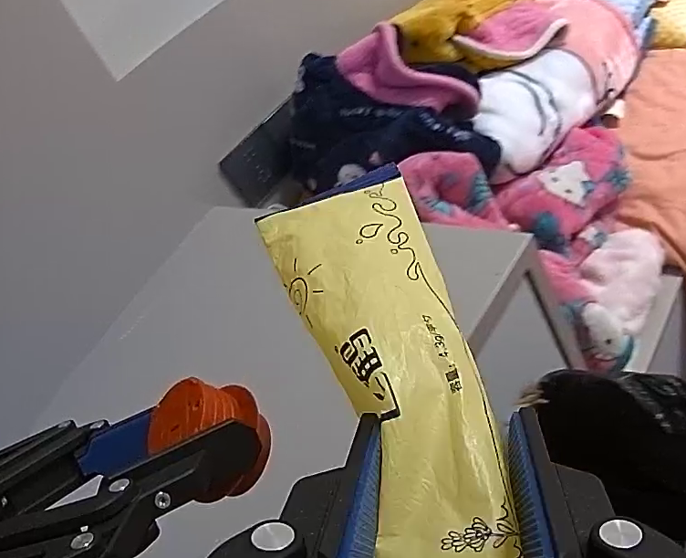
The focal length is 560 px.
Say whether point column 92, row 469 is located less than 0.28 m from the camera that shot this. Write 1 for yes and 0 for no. 1
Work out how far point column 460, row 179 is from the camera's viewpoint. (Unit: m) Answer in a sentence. In this image, the depth of point column 460, row 179 is roughly 0.580 m.
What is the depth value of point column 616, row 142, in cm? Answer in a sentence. In camera coordinates, point column 616, row 142 has a depth of 74.6 cm.
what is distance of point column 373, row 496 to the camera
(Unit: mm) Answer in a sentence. Point column 373, row 496 sits 102 mm from the camera.
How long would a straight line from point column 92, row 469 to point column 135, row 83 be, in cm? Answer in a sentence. Measured point to point, point column 92, row 469 and point column 135, row 83 are 58.8 cm apart.
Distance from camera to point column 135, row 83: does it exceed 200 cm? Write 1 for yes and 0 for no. 0
